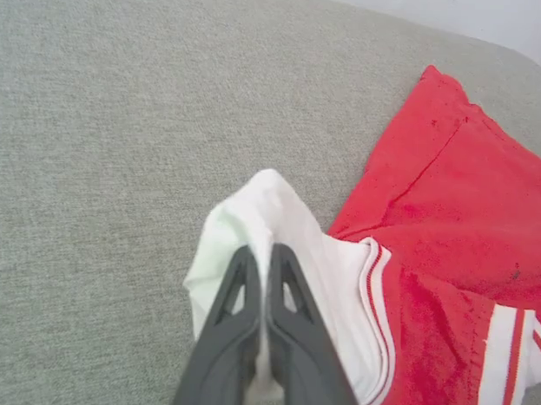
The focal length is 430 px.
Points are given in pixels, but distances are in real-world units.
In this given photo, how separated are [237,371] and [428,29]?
1.603 ft

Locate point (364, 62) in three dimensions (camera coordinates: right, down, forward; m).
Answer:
(0.079, -0.118, 0.357)

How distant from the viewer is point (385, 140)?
290 millimetres

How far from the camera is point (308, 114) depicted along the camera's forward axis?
285 millimetres

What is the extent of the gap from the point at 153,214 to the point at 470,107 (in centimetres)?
30.7

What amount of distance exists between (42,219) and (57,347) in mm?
53

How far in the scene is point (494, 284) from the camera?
0.226 metres

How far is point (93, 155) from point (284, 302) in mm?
150

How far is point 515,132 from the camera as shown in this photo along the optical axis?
1.342 feet

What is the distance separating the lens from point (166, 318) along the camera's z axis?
17.7 centimetres

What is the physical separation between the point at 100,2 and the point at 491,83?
39.1cm

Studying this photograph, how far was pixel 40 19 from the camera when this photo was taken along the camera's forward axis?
24.9 centimetres

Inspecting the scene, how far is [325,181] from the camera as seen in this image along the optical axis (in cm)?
25.2

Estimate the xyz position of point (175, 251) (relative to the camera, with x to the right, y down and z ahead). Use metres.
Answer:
(-0.042, 0.022, 0.193)

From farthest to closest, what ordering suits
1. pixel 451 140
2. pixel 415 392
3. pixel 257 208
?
pixel 451 140
pixel 415 392
pixel 257 208

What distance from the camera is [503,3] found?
75.1cm

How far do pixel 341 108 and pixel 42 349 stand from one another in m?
0.233

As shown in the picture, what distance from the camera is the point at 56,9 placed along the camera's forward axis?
0.854 feet

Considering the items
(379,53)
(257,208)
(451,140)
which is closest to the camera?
(257,208)

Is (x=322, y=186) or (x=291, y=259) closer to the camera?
(x=291, y=259)

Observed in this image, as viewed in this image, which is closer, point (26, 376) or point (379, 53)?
point (26, 376)

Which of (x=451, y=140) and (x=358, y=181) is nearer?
(x=358, y=181)

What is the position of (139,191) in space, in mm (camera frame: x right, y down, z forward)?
(-61, -5, 202)
